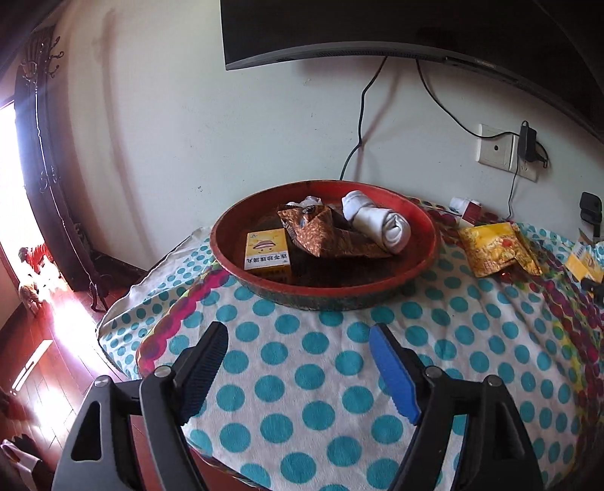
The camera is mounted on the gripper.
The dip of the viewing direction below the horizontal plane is 33°.
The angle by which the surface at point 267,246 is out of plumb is 88°.
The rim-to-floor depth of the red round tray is 3.8 cm.
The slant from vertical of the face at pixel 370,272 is 89°.
